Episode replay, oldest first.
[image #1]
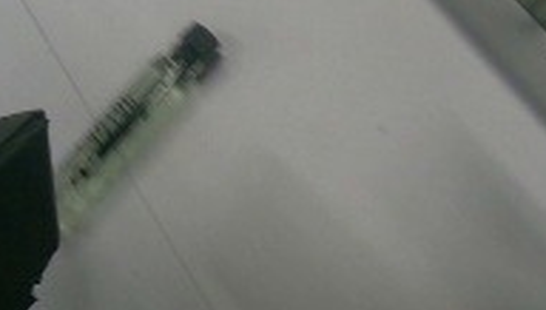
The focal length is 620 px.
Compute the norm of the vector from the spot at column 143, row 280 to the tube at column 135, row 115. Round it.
approximately 3 cm
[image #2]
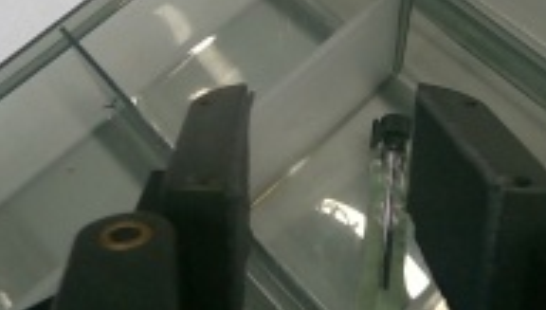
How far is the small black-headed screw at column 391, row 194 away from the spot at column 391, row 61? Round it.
approximately 3 cm
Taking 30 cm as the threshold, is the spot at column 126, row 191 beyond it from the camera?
no
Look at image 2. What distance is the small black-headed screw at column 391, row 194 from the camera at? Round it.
approximately 15 cm
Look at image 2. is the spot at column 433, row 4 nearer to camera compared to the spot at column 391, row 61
yes
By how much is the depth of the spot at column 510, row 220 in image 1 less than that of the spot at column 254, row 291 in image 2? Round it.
3 cm
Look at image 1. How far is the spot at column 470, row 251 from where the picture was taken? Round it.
approximately 12 cm
